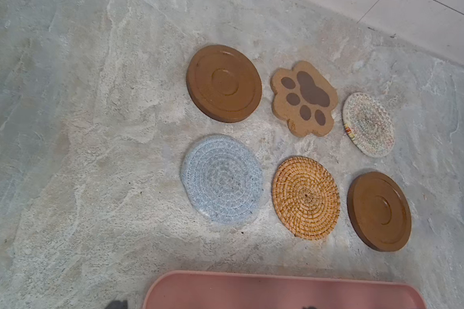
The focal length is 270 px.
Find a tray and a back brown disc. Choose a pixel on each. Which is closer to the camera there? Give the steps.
Tray: at (224, 299), depth ≈ 29.8 cm
Back brown disc: at (222, 75), depth ≈ 38.1 cm
Comparison: 29.8 < 38.1
Closer to the camera: tray
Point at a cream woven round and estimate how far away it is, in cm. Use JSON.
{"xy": [304, 190], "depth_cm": 37.2}
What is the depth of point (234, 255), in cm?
32.0
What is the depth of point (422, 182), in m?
0.459
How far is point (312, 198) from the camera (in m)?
0.372
